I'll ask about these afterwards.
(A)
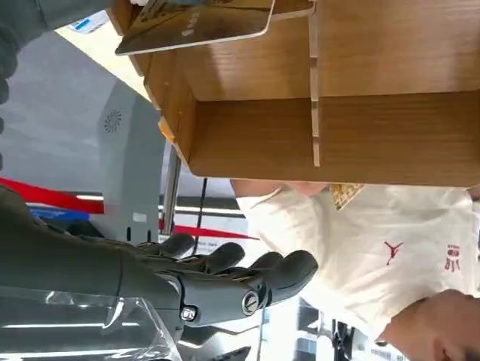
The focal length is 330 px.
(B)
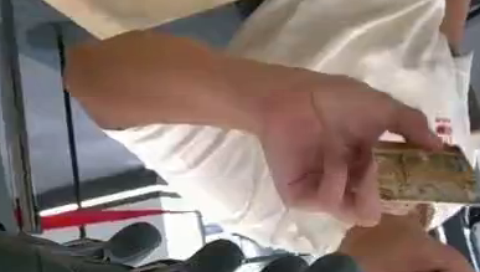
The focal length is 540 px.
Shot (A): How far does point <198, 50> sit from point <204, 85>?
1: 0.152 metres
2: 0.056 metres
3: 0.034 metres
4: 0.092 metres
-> 3: 0.034 metres
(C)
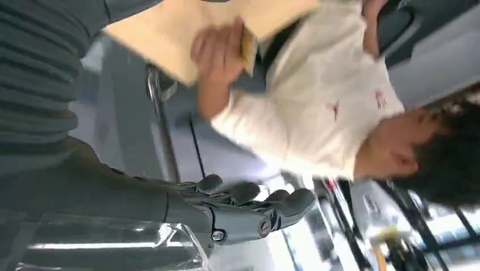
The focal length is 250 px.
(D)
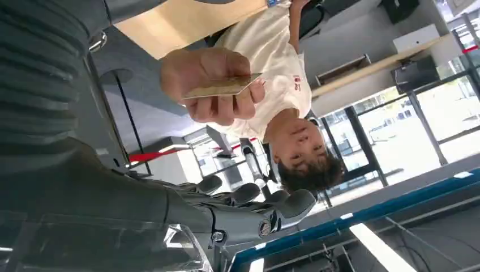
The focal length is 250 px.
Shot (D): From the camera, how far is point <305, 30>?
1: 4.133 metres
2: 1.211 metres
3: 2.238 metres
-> 2: 1.211 metres
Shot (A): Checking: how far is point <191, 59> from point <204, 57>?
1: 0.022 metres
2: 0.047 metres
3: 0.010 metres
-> 3: 0.010 metres
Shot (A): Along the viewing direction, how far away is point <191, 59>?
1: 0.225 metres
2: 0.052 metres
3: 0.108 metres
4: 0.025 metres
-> 1: 0.225 metres
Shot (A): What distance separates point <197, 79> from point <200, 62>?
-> 0.017 metres.
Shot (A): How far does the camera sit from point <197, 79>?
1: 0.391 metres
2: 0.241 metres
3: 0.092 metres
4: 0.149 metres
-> 2: 0.241 metres
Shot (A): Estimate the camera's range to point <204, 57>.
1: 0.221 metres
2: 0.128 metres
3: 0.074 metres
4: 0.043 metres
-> 1: 0.221 metres
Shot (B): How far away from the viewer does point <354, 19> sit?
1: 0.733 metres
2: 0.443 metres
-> 1: 0.733 metres
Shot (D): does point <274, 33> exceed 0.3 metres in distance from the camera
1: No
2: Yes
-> 2: Yes
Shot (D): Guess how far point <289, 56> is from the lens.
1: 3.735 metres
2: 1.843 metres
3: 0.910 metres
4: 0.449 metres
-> 3: 0.910 metres
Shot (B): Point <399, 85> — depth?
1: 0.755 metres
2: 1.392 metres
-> 1: 0.755 metres
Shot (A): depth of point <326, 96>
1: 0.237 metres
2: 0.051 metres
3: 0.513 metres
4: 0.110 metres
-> 1: 0.237 metres
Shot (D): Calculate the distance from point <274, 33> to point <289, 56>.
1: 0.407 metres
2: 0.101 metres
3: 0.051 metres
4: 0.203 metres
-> 2: 0.101 metres
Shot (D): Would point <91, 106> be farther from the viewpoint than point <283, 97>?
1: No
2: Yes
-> 2: Yes
